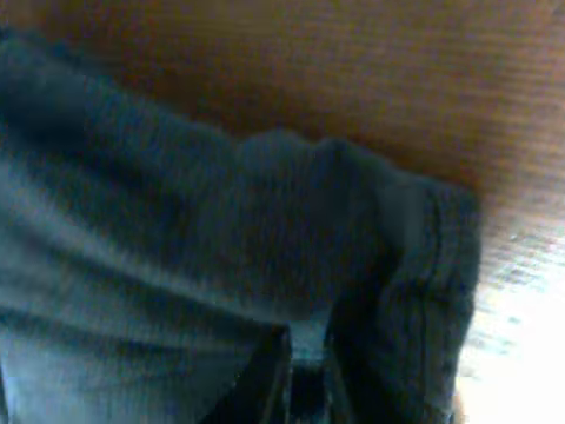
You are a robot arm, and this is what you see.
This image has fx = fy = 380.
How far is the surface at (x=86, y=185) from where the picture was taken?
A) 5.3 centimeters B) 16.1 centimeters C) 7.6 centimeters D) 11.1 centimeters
D) 11.1 centimeters
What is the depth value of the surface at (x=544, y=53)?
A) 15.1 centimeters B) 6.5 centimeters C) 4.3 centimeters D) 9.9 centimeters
B) 6.5 centimeters
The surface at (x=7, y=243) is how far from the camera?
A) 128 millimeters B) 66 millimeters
A) 128 millimeters
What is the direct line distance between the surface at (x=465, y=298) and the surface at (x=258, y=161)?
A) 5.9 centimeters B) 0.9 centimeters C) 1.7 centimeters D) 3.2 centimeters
A) 5.9 centimeters
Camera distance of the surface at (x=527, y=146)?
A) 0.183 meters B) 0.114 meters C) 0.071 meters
C) 0.071 meters
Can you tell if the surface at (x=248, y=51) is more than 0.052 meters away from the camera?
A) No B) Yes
B) Yes
